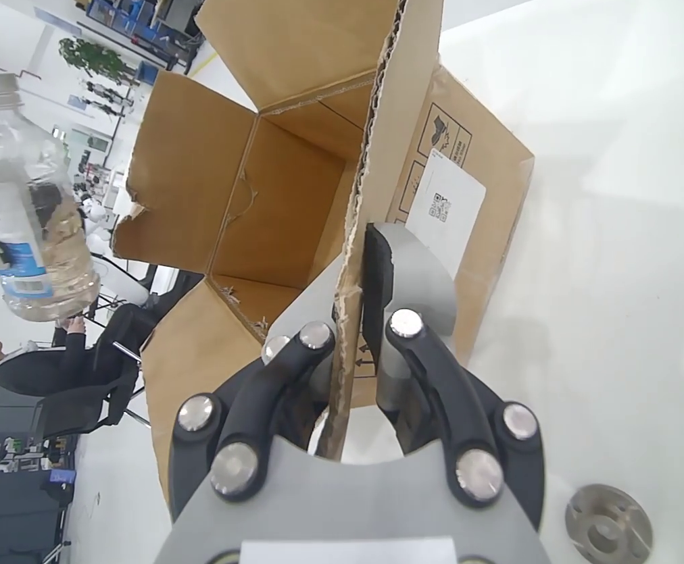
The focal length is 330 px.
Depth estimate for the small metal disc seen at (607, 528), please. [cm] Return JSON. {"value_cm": 21}
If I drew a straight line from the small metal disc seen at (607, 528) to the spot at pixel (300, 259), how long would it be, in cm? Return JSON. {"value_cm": 43}
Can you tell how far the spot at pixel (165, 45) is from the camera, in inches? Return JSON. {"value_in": 163}
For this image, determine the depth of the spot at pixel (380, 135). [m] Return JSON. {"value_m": 0.11}
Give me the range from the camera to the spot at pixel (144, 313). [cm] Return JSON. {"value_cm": 216}
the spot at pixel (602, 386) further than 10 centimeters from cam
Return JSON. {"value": true}
